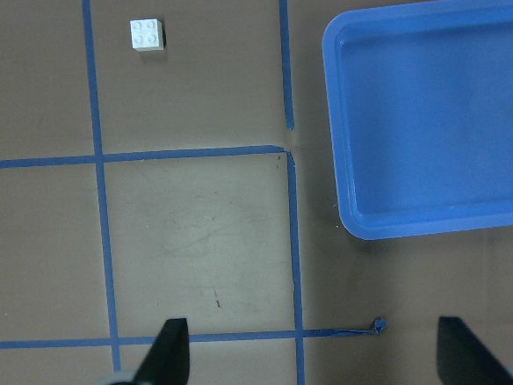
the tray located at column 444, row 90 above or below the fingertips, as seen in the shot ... above
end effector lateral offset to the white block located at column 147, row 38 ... 17.4 cm left
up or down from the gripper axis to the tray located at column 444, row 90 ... up
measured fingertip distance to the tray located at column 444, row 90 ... 41.2 cm
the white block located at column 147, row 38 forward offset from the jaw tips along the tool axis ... 34.2 cm
